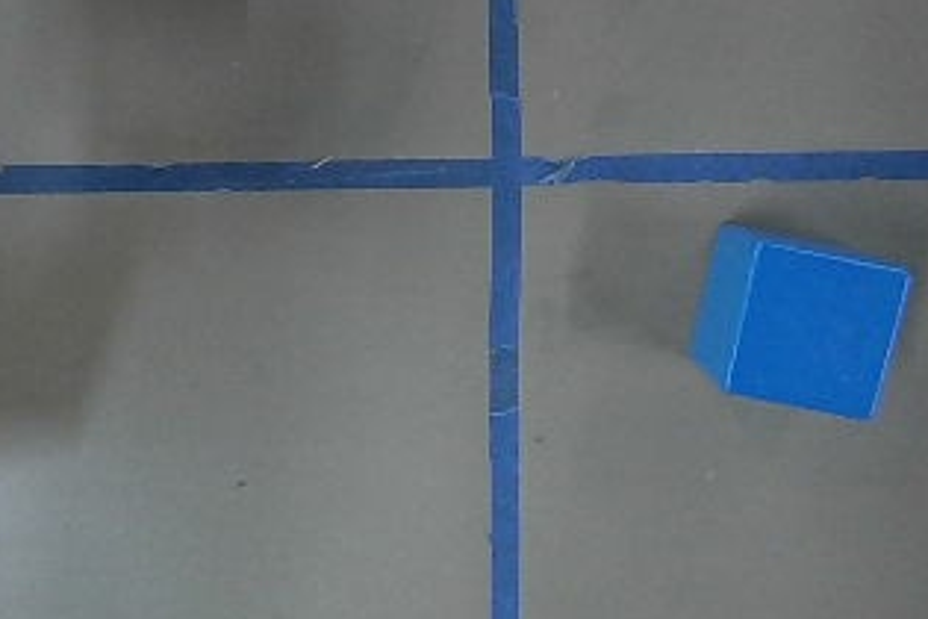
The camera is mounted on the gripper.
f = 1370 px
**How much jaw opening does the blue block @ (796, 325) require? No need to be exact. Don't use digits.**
Six centimetres

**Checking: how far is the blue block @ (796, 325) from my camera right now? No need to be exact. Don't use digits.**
Forty-two centimetres

